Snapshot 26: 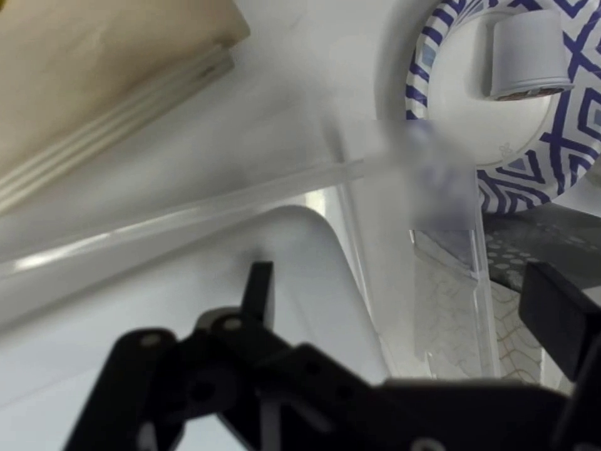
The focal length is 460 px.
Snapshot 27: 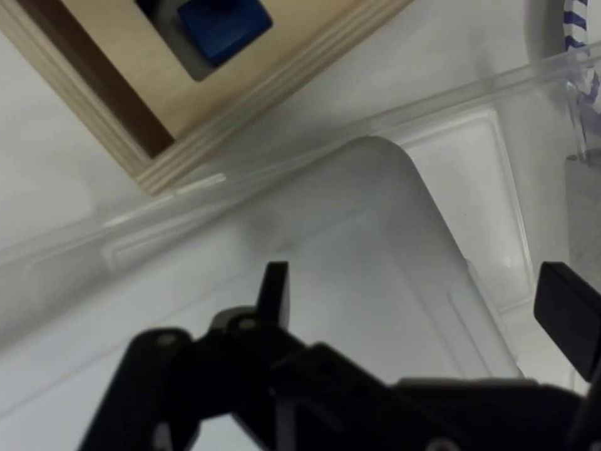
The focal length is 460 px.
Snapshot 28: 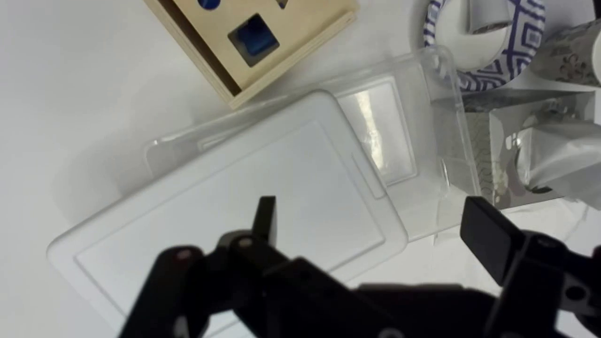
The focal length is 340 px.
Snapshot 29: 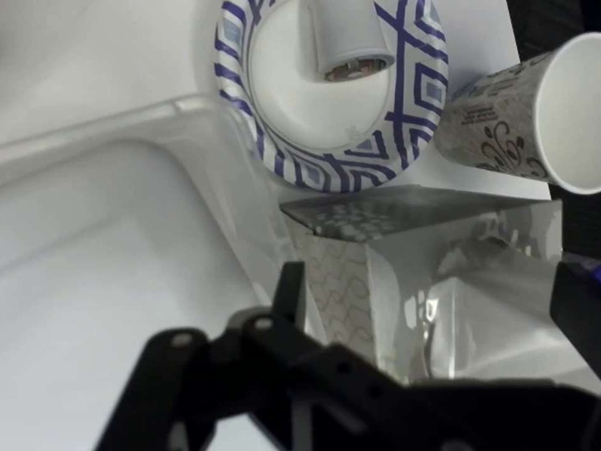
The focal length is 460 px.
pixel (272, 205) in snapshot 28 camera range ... 0.146m.
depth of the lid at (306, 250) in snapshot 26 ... 0.172m.
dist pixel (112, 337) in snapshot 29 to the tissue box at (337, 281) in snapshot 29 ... 0.154m.
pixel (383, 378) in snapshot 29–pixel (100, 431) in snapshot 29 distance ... 0.258m.
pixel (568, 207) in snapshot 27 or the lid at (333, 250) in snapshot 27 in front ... The lid at (333, 250) in snapshot 27.
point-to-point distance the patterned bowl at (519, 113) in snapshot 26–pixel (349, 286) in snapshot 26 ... 0.220m.
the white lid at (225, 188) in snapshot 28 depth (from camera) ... 0.344m.
